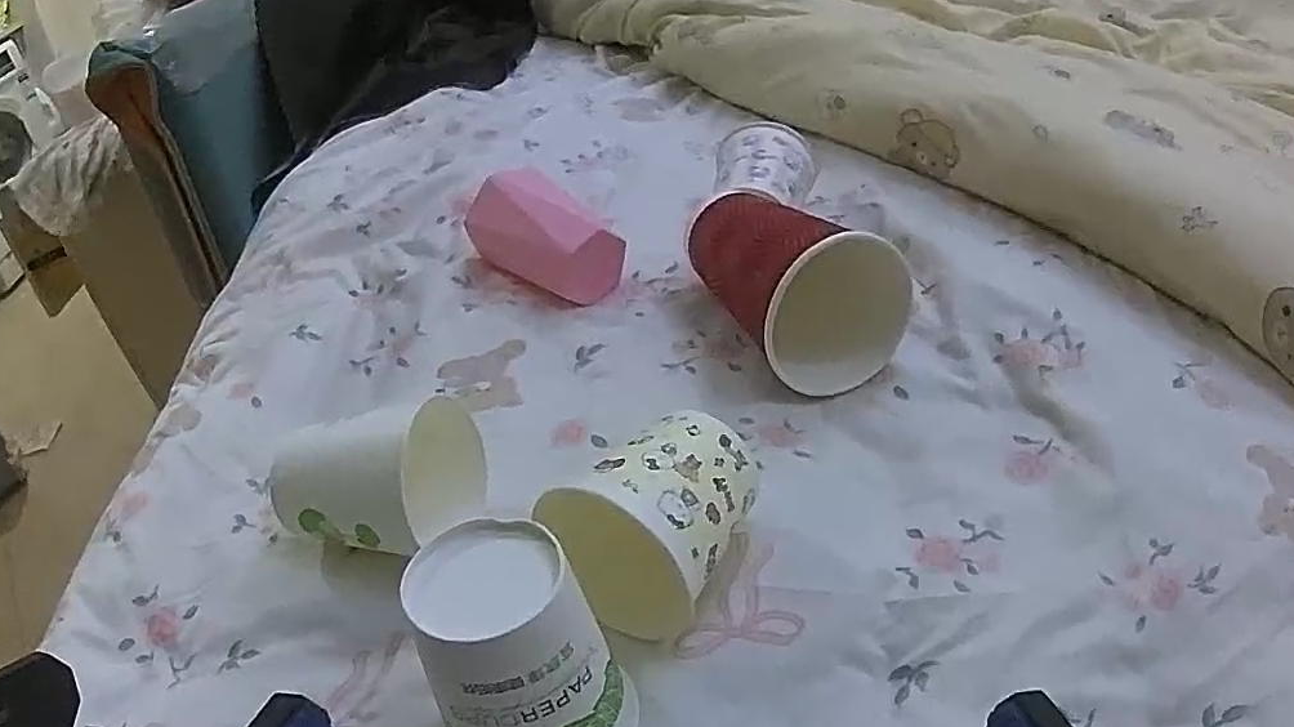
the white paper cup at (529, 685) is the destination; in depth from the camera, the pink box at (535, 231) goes closer
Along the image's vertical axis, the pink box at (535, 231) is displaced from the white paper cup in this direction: up.
